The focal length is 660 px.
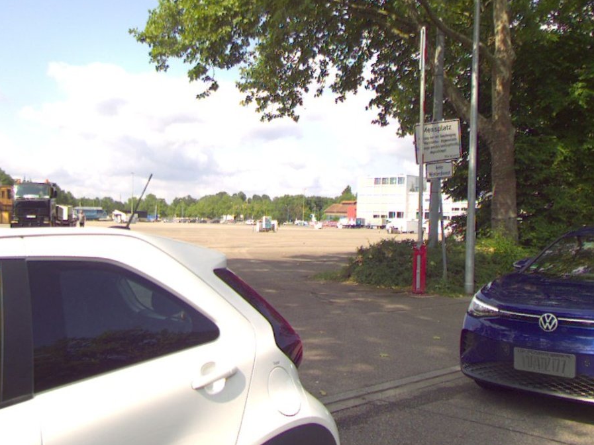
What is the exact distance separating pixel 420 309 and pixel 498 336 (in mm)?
5545

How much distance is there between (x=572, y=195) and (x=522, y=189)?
84.0 inches

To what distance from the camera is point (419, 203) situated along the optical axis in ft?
44.1

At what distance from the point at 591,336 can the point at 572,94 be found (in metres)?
14.5

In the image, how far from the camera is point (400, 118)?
2480 cm

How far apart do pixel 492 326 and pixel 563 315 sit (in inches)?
23.0

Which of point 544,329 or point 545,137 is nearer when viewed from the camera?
point 544,329

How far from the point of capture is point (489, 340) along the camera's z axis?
5853mm

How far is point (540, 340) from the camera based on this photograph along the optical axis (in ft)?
18.2

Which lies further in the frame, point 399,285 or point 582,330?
point 399,285

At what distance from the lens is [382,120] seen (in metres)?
22.1

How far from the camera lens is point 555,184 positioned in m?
18.5

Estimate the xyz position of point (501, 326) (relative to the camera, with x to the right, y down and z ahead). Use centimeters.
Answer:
(170, 85, 580)

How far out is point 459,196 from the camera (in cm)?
2183

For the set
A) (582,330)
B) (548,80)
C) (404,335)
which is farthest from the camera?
(548,80)

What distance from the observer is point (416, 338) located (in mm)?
8928

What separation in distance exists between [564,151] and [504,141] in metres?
2.06

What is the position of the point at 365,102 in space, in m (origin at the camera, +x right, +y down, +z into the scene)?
(2.16, -3.73, 21.87)

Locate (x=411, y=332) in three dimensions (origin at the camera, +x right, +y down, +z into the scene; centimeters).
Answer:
(154, 146, 927)

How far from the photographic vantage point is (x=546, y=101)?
18.8 metres

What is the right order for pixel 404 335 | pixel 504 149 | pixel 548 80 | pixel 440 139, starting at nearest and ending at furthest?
1. pixel 404 335
2. pixel 440 139
3. pixel 504 149
4. pixel 548 80

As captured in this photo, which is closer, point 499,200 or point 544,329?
point 544,329

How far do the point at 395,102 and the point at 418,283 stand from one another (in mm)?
14840
